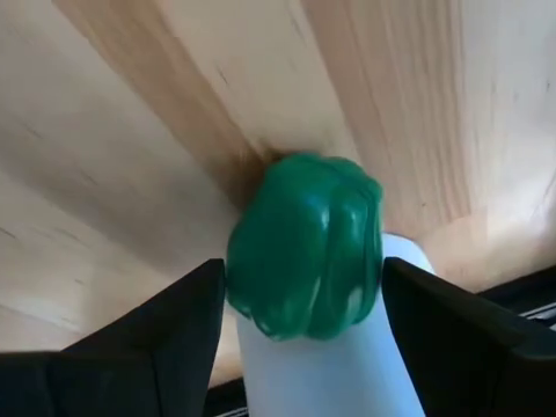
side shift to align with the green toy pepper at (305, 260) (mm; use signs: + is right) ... -2
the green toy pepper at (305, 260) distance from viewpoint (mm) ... 98
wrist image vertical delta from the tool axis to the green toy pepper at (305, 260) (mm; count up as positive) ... 9
